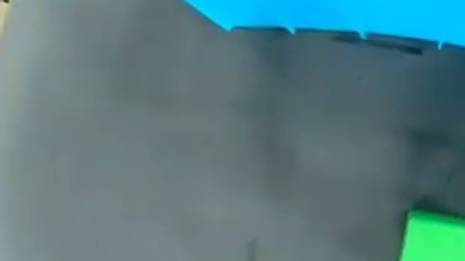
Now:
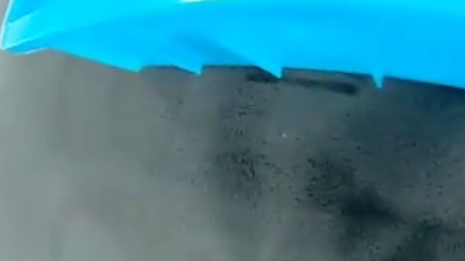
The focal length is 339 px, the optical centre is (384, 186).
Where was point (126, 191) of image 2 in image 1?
[206, 132]
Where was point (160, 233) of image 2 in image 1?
[239, 165]
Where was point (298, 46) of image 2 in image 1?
[396, 12]
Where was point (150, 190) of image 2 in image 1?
[233, 128]
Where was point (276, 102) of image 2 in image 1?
[358, 59]
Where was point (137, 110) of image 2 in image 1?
[224, 63]
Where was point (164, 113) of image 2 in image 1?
[253, 65]
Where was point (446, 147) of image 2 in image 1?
out of view
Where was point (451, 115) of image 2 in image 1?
out of view
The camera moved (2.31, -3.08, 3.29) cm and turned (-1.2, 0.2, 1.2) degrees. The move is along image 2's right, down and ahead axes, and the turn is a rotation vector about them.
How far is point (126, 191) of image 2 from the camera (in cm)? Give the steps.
Same point in image 1: (206, 132)
Lens distortion: too large to triangulate
Depth by eye ≈ 11.7 cm
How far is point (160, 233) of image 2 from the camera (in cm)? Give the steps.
Same point in image 1: (239, 165)
Lens distortion: too large to triangulate
Depth by eye ≈ 11.6 cm
